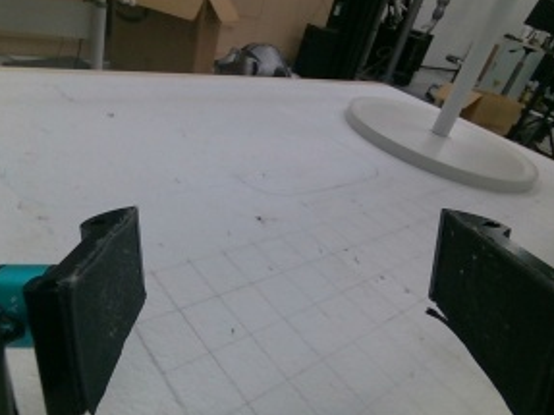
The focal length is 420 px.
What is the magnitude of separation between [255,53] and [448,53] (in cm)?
235.7

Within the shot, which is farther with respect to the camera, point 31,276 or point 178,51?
point 178,51

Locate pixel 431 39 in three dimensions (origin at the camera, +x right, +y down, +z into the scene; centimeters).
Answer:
(130.7, -143.2, 367.4)

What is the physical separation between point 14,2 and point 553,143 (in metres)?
3.319

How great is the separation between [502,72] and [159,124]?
3.537 m

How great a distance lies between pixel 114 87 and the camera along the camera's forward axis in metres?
0.378

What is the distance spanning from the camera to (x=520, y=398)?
0.075m

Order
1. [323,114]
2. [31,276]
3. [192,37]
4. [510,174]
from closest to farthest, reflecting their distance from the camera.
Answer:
[31,276] < [510,174] < [323,114] < [192,37]

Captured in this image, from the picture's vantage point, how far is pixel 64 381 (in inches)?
2.59

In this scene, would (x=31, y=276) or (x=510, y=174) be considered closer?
(x=31, y=276)

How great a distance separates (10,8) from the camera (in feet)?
4.965

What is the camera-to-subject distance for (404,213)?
31.1 cm

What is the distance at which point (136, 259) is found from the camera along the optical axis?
0.307 feet

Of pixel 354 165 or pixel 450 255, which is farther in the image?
pixel 354 165

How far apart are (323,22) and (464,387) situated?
3.468 m

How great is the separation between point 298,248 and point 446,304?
133mm

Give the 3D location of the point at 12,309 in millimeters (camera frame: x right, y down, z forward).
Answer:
(-46, 18, 68)

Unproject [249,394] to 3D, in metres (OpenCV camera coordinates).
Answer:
(-0.009, 0.064, 0.141)

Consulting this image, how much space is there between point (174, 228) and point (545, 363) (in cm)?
17.2

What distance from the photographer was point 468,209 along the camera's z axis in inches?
14.03

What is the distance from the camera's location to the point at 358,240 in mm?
257

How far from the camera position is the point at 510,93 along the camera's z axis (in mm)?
3243

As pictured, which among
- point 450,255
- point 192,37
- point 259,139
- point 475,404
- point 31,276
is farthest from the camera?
point 192,37
